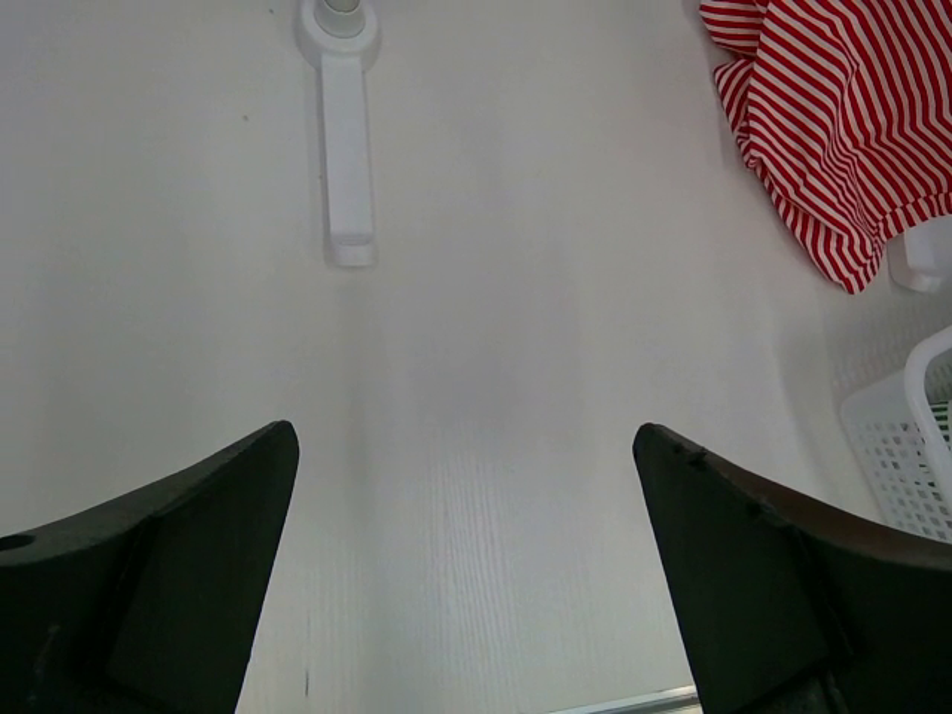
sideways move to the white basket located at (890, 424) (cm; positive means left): -30.1
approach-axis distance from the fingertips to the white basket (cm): 15.6
